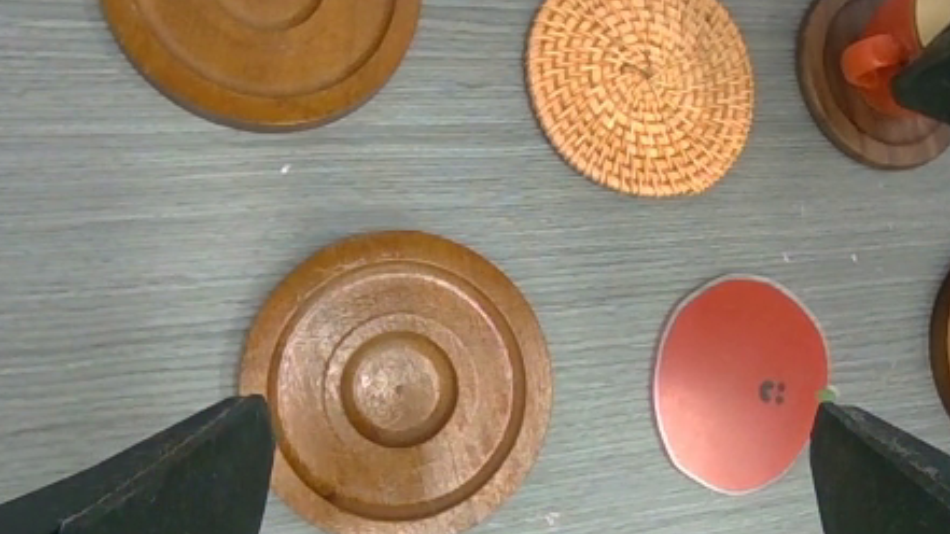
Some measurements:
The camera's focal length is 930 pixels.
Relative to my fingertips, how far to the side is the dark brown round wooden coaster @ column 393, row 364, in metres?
Left by 0.053 metres.
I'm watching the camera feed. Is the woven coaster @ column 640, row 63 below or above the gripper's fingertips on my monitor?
Above.
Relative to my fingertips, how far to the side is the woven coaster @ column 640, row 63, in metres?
Right by 0.038 metres.
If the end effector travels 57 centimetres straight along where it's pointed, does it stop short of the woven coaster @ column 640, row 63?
No.
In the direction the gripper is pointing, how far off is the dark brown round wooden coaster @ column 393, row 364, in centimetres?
11.0 centimetres.
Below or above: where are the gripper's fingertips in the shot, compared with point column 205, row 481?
Above.
